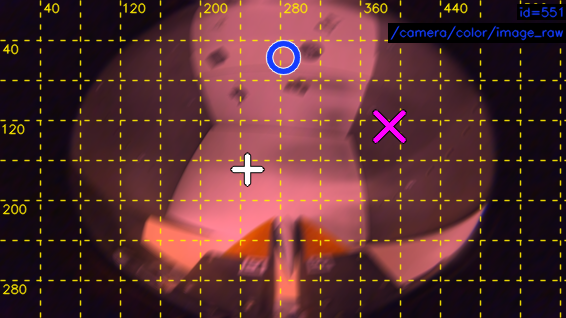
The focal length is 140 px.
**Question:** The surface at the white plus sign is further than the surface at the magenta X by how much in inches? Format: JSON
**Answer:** {"result_in": 3.7}

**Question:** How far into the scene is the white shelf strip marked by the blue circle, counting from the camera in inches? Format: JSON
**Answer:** {"result_in": 7.8}

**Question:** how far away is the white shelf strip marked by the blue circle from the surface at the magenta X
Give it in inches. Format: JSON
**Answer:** {"result_in": 9.2}

